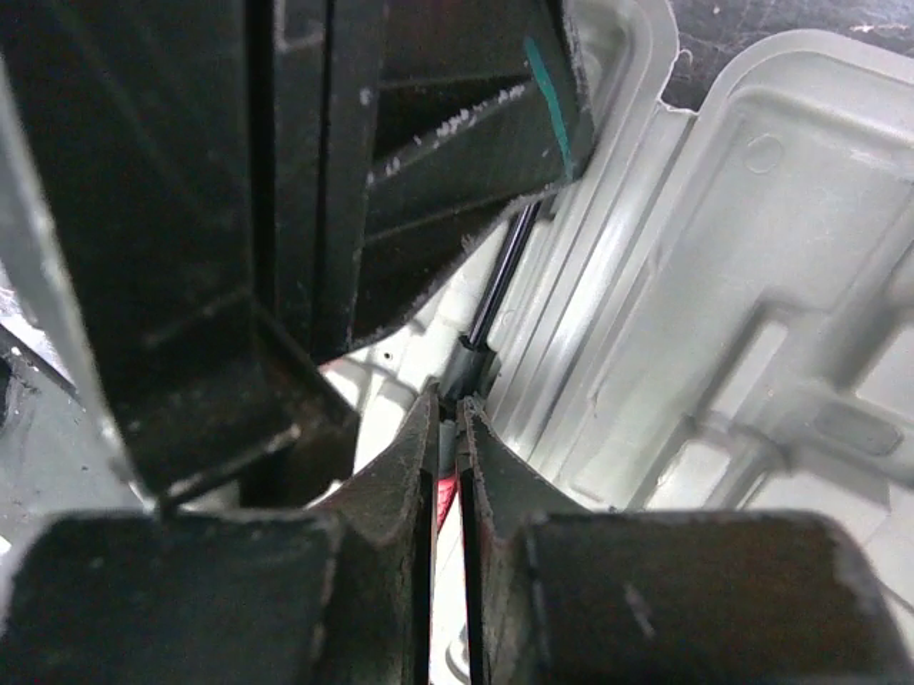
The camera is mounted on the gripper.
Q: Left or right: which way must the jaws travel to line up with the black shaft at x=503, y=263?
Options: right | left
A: right
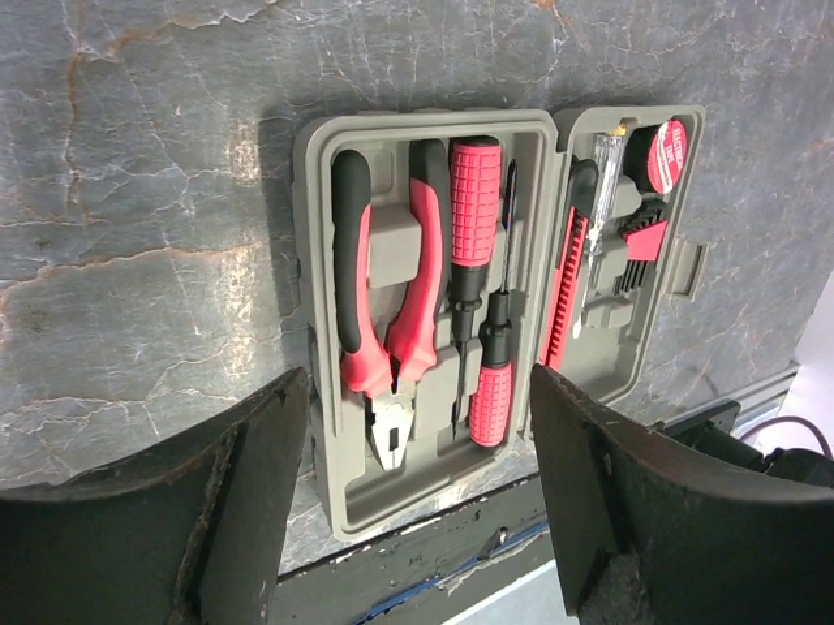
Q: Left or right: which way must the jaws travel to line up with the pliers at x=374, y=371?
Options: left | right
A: left
